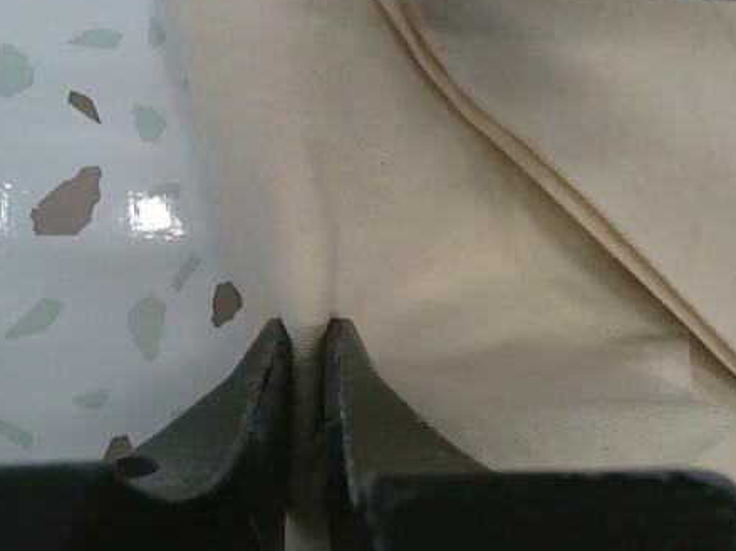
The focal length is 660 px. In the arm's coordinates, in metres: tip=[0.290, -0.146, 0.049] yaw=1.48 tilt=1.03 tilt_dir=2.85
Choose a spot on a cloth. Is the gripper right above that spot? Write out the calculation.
Cloth: at (376, 208)
Going straight down, the gripper lands at: (314, 330)
Gap right in the picture ≈ 0.017 m
Gap up in the picture ≈ 0.030 m
Picture right, in the arm's axes = (cos(yaw), sin(yaw)) = (cos(1.48), sin(1.48)) = (0.091, 0.996)
Picture up, in the arm's axes = (-sin(yaw), cos(yaw)) = (-0.996, 0.091)
Move = gap right · picture right + gap up · picture up = 0.017 · (0.091, 0.996) + 0.030 · (-0.996, 0.091) = (-0.028, 0.020) m
Target = tip + move = (0.290, -0.146) + (-0.028, 0.020) = (0.262, -0.126) m
Length of the move = √((-0.028)² + 0.020²) = 0.034 m
Lined up (within 0.02 m)? 0.034 ≥ 0.02, so no
